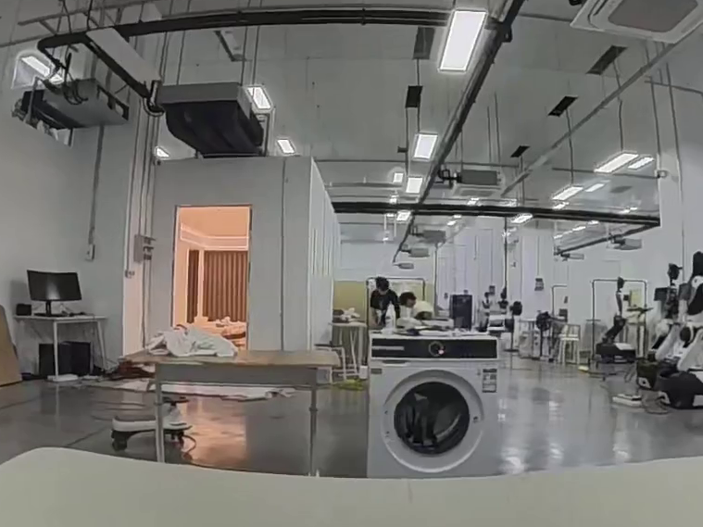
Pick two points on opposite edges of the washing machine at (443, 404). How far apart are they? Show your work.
True size ≈ 59.9 cm
Opposite edges: (369, 404), (497, 404)
Size in pixels = 497 - 369 = 128 px
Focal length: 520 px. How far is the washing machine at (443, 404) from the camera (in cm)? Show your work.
Distance = focal length × true size / size in pixels = 520 × 59.9 / 128 = 243.3 cm
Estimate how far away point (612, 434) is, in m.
3.821
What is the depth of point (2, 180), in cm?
504.9
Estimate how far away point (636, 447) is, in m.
3.401
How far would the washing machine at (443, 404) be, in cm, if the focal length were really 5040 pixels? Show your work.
Distance = focal length × true size / size in pixels = 5040 × 59.9 / 128 = 2358.6 cm
